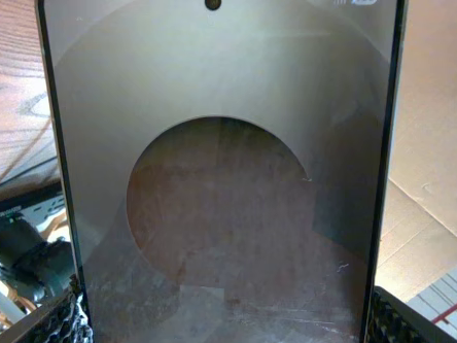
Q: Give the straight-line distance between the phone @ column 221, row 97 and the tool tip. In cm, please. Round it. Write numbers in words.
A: Six centimetres.
